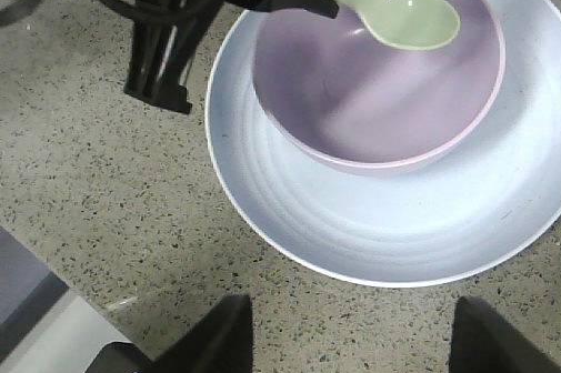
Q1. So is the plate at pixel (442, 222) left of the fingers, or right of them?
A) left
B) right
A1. B

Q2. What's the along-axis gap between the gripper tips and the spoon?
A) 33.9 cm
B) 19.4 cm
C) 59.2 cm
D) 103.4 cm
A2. B

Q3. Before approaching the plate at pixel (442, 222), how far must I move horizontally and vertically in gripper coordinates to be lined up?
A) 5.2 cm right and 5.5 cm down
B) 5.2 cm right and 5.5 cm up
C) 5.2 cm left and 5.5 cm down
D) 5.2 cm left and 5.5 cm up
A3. A

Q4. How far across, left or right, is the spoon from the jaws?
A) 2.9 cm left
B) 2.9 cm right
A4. B

